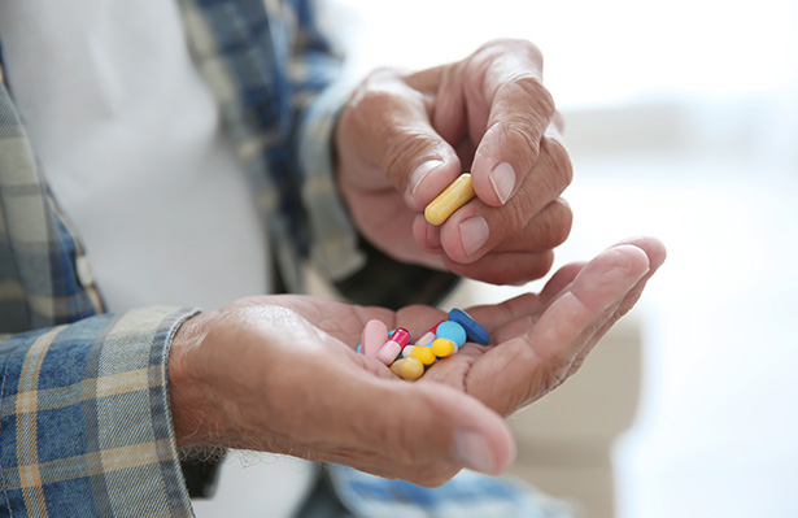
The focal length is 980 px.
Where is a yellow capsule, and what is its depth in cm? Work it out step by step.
Pixel: (450, 200)
Opposite edges: (428, 221), (470, 179)
Size in the image = √((470 - 428)² + (221 - 179)²) = 59 px
Real size ≈ 2.0 cm
Distance from the camera = focal length · real size / size in the image = 980 · 2.0 / 59 = 33.2 cm
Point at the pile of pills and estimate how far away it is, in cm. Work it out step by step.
Pixel: (423, 345)
Opposite edges: (358, 351), (487, 331)
Size in the image = √((487 - 358)² + (351 - 331)²) = 131 px
Real size ≈ 4.5 cm
Distance from the camera = focal length · real size / size in the image = 980 · 4.5 / 131 = 33.7 cm
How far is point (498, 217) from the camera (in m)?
0.34
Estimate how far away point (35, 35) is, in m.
0.38
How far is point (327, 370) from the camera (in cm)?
26.9
